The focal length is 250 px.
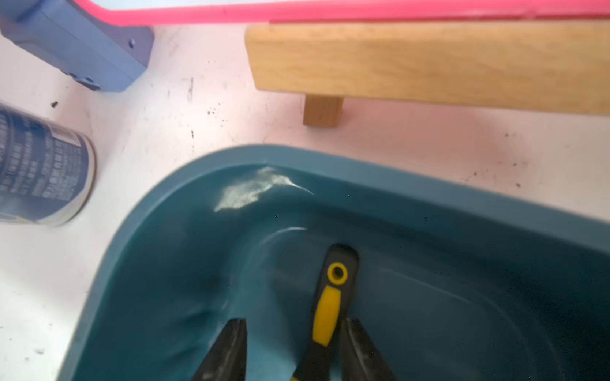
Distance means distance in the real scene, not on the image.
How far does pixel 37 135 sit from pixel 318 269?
0.172m

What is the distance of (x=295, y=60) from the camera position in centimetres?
8.2

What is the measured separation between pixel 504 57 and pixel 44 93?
28.4 centimetres

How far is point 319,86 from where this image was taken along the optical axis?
0.277 feet

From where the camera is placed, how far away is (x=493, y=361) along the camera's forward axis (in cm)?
9.9

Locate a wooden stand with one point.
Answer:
[452,66]

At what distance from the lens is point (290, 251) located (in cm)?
12.4

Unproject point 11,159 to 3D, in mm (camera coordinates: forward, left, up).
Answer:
(126, 155, 15)

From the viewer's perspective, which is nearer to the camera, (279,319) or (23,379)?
(279,319)

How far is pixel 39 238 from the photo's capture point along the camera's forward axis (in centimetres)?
16.1

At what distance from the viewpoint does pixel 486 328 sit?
0.101 metres

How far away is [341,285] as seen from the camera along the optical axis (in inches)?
4.25

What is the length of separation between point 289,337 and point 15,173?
16.6 centimetres

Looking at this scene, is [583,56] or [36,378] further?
[36,378]

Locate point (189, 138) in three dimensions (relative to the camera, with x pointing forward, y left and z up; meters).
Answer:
(0.149, 0.071, 0.029)

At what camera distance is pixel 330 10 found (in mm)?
83

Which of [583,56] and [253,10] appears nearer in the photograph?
[583,56]

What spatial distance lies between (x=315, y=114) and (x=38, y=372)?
216 millimetres
